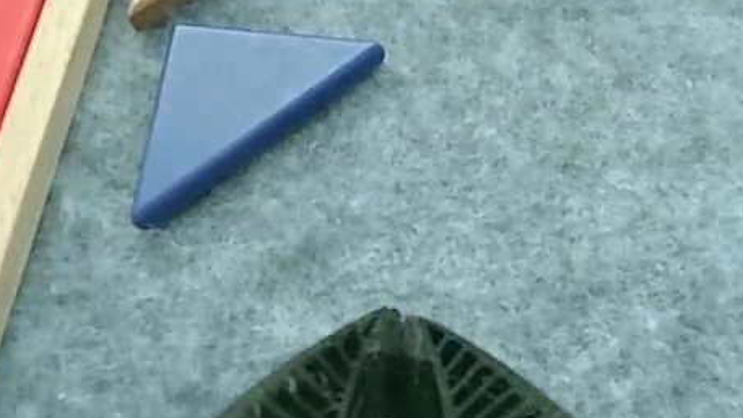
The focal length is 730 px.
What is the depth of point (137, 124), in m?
0.166
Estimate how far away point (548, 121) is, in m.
0.171
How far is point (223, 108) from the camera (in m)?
0.158
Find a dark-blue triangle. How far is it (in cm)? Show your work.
Location: (239, 87)
Edge pixels: (178, 24), (267, 147)
Apparent size = sqrt((267 - 178)**2 + (147 - 24)**2) = 152 px
Actual size ~ 3.5 cm
Distance from the camera = focal length * actual size / apparent size = 730 * 3.5 / 152 = 16.8 cm
